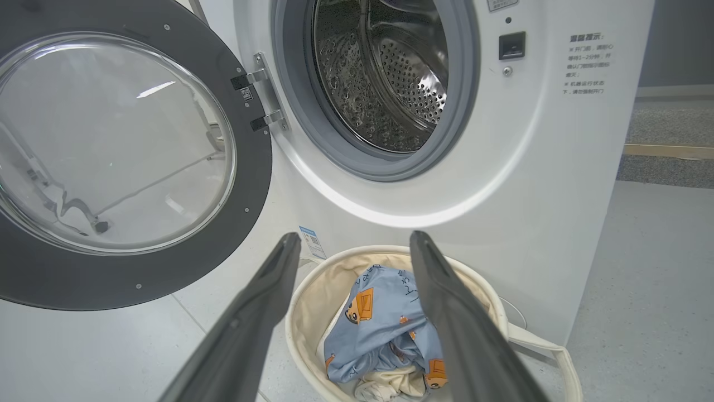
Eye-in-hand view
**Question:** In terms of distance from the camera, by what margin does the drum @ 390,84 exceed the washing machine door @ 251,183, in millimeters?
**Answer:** 198 mm

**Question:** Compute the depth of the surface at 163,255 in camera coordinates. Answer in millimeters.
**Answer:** 433 mm

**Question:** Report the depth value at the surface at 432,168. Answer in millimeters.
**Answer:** 391 mm

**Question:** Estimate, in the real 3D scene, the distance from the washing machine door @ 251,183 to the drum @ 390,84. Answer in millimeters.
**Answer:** 441 mm

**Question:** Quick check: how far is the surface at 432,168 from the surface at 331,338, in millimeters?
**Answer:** 274 mm

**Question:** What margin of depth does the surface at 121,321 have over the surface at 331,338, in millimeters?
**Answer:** 418 mm

